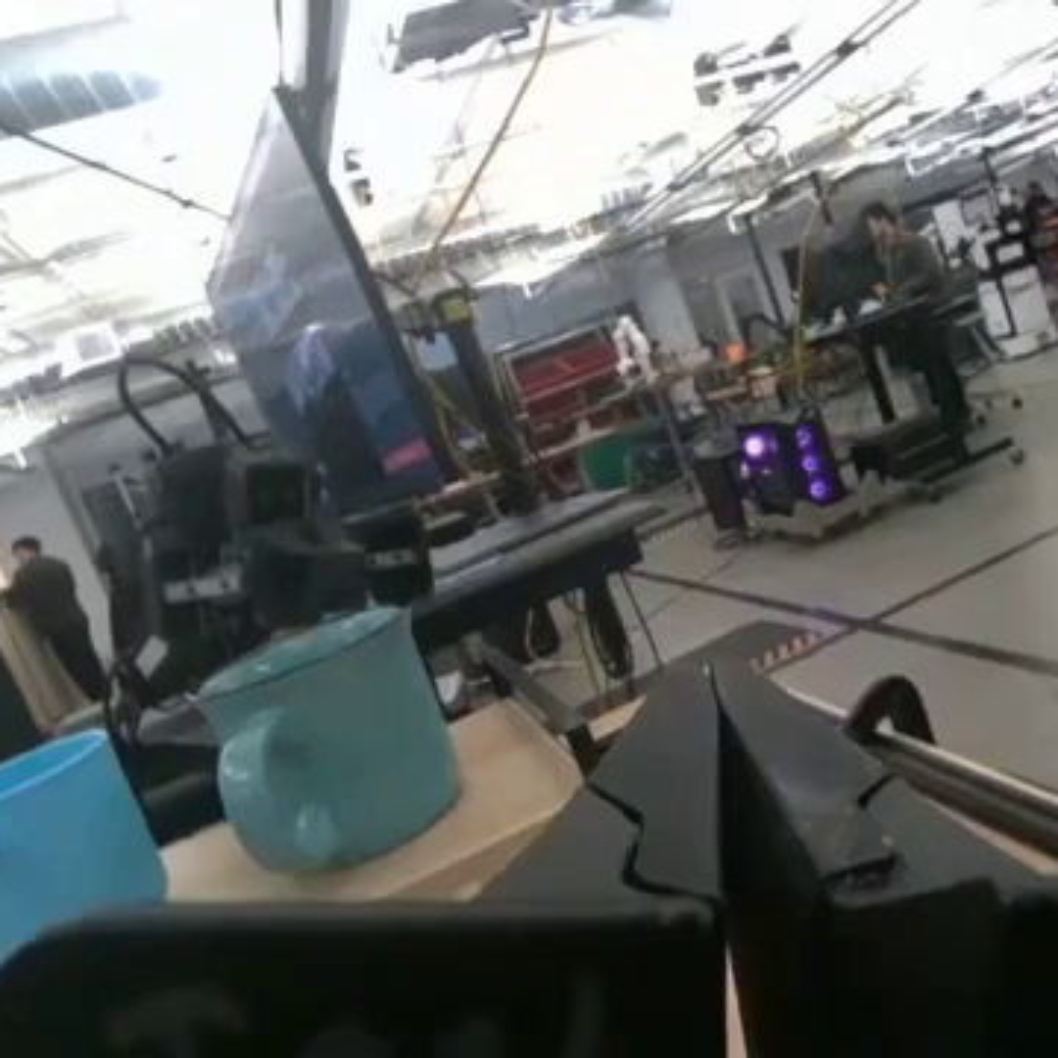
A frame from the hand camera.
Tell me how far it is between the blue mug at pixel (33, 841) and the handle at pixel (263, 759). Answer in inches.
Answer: It comes to 3.9 in.
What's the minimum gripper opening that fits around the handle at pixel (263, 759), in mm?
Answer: My estimate is 38 mm.
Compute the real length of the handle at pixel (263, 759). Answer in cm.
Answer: 6.6 cm end to end.
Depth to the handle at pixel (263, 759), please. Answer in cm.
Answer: Maybe 41.0 cm.
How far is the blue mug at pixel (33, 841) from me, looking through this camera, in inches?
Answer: I'd estimate 15.7 in.
